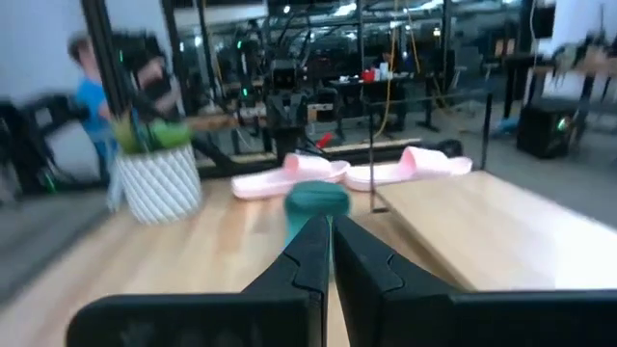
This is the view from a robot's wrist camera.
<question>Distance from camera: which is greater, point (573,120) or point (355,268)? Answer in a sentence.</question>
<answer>Point (573,120) is further.</answer>
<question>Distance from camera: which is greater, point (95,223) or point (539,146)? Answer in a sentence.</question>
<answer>Point (539,146) is further.</answer>
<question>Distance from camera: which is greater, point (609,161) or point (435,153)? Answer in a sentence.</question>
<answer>Point (609,161) is further.</answer>
